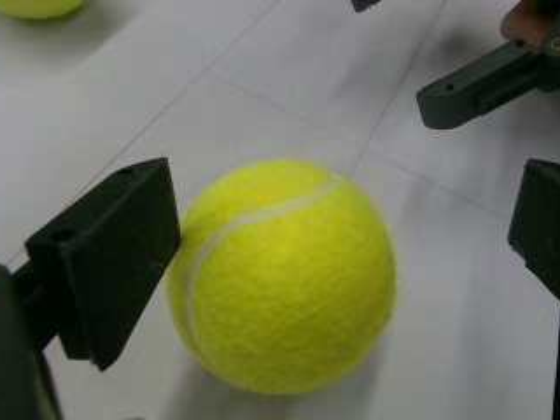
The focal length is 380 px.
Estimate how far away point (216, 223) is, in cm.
8.1
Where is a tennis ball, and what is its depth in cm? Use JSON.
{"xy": [280, 275], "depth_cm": 8.2}
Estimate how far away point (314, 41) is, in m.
0.23
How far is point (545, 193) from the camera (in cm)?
8.5
